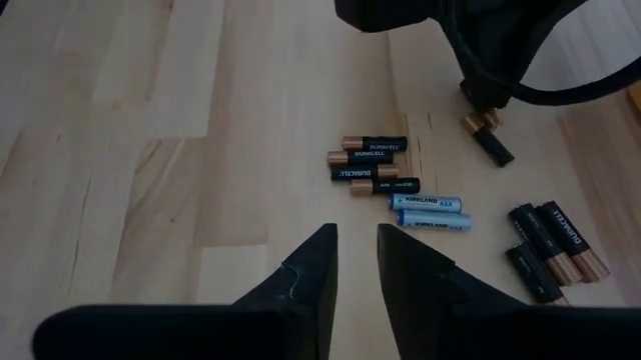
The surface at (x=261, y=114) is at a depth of 238 mm.
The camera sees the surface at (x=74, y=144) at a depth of 230 mm.
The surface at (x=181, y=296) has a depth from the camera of 188 mm.
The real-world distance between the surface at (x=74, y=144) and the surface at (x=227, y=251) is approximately 141 mm.
